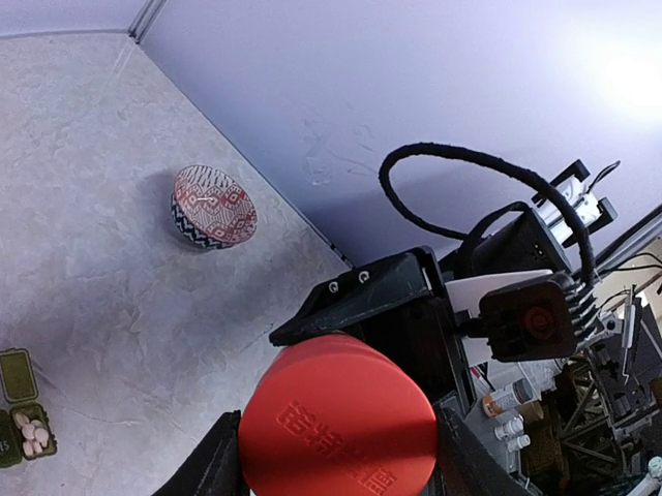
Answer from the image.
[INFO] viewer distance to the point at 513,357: 0.15 metres
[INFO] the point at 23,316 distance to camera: 0.23 metres
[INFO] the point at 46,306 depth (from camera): 0.25 metres
